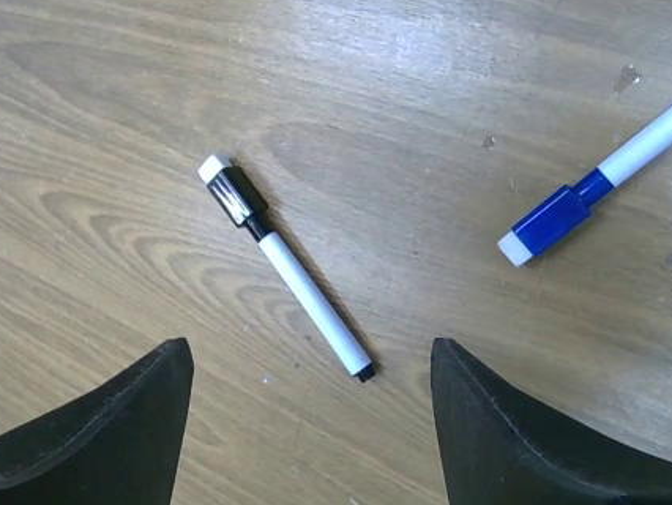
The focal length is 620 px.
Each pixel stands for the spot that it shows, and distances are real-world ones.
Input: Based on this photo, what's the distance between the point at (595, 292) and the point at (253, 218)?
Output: My estimate is 13.3 centimetres.
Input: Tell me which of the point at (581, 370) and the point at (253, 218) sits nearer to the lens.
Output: Closer: the point at (581, 370)
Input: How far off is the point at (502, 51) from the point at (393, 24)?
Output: My estimate is 4.1 centimetres.
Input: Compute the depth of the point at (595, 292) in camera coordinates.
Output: Maybe 21.2 centimetres.
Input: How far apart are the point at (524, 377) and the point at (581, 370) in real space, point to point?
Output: ~2.0 centimetres
